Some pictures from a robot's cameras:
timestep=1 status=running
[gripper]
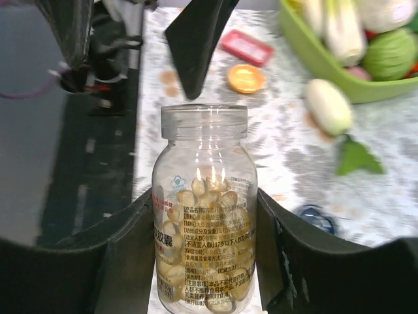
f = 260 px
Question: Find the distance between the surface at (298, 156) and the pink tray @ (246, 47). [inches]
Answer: 11.4 inches.

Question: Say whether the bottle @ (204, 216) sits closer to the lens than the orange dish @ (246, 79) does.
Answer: Yes.

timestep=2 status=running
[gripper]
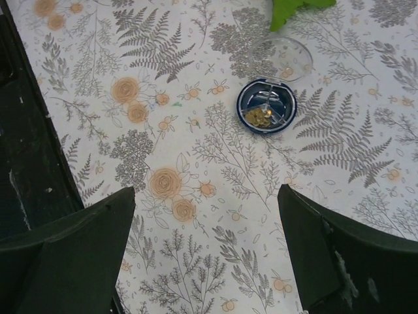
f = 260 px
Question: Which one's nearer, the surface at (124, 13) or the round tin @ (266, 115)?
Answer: The round tin @ (266, 115).

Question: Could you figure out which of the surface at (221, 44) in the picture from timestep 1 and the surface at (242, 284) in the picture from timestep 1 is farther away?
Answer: The surface at (221, 44) in the picture from timestep 1.

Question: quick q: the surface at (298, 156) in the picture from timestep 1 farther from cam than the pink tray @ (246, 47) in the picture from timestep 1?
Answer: No.

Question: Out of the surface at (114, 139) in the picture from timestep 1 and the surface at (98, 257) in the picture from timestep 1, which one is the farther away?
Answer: The surface at (114, 139) in the picture from timestep 1.

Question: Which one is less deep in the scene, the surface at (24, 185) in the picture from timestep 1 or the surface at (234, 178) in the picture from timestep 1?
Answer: The surface at (234, 178) in the picture from timestep 1.

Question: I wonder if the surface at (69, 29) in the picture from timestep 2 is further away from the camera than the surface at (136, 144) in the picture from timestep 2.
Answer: Yes.

